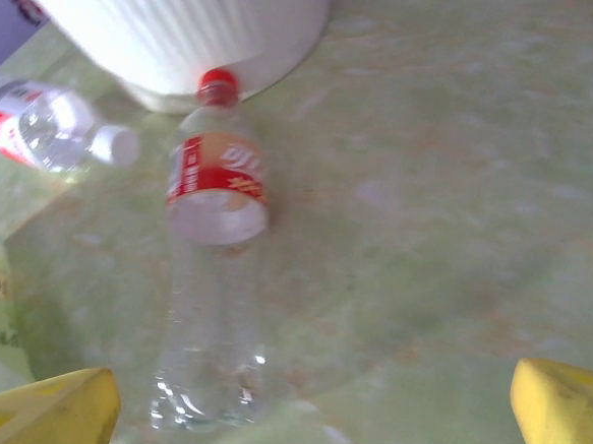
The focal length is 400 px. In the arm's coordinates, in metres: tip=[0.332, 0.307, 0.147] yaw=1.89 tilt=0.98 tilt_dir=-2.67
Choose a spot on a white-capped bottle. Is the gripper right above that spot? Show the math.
White-capped bottle: at (44, 126)
Where the gripper would land: (371, 423)
Gap right in the image ≈ -0.225 m
Gap up in the image ≈ 0.208 m
Image right, in the arm's axes = (cos(yaw), sin(yaw)) = (cos(1.89), sin(1.89)) = (-0.314, 0.949)
Image up, in the arm's axes = (-sin(yaw), cos(yaw)) = (-0.949, -0.314)
Move = gap right × image right + gap up × image up = -0.225 × (-0.314, 0.949) + 0.208 × (-0.949, -0.314) = (-0.127, -0.279) m
Target = tip + move = (0.332, 0.307) + (-0.127, -0.279) = (0.205, 0.028) m
Distance to move = √((-0.127)² + (-0.279)²) = 0.307 m
Lined up (within 0.02 m)? 0.307 ≥ 0.02, so no
